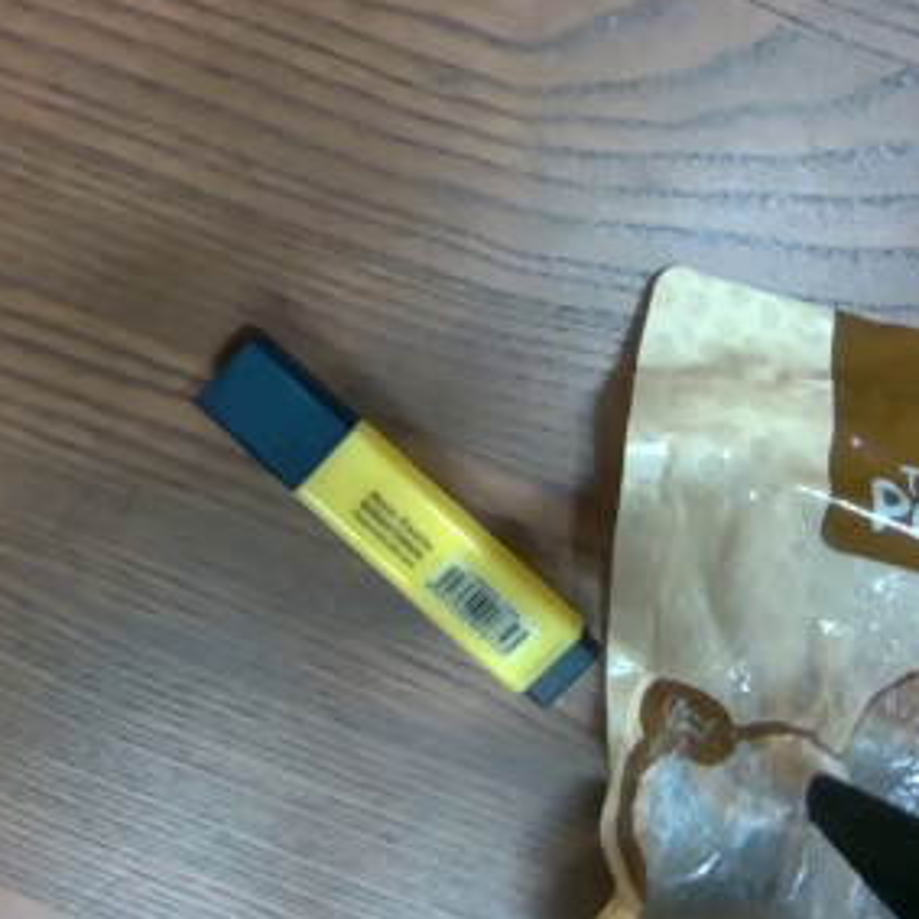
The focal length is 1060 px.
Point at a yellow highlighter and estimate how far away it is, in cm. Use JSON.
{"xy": [274, 407], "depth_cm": 25.1}
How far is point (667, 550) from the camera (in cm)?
24.1
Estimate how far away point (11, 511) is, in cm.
27.8
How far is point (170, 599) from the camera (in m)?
0.28
